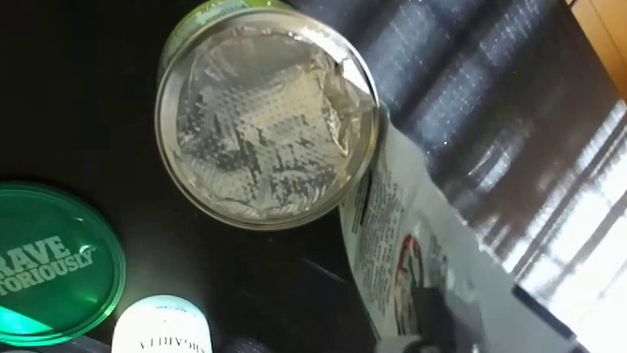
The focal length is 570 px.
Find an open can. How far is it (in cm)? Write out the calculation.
Location: (267, 123)
Opposite edges: (157, 104), (379, 122)
Size in the image = √((379 − 157)² + (122 − 104)²) = 223 px
Real size ≈ 8.9 cm
Depth = focal length × real size ÷ size in the image = 570 × 8.9 ÷ 223 = 22.7 cm
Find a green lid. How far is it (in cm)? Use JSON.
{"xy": [19, 263], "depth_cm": 27.9}
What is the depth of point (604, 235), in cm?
41.7
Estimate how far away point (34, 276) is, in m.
0.285
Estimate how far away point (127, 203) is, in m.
0.290
